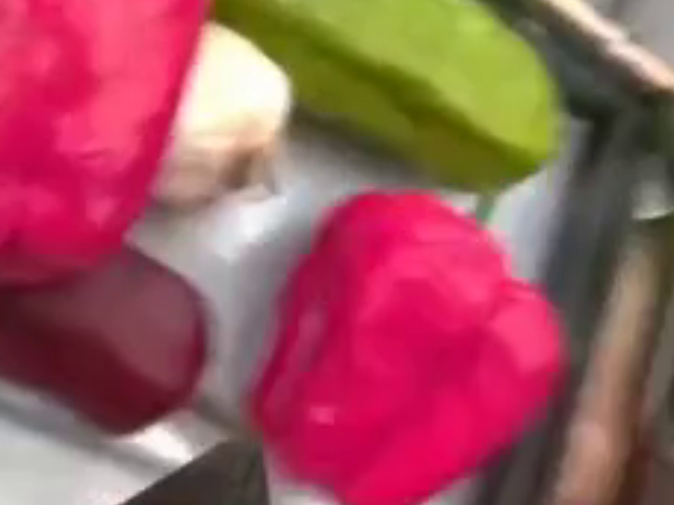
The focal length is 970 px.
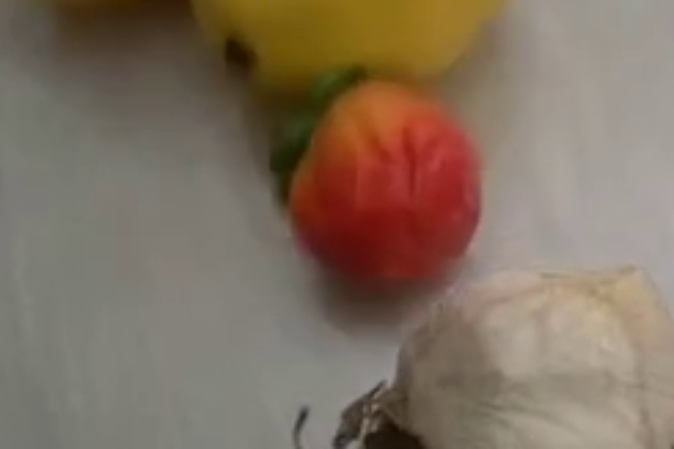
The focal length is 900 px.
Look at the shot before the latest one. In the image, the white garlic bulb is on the left.
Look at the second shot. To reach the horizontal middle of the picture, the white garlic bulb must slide left.
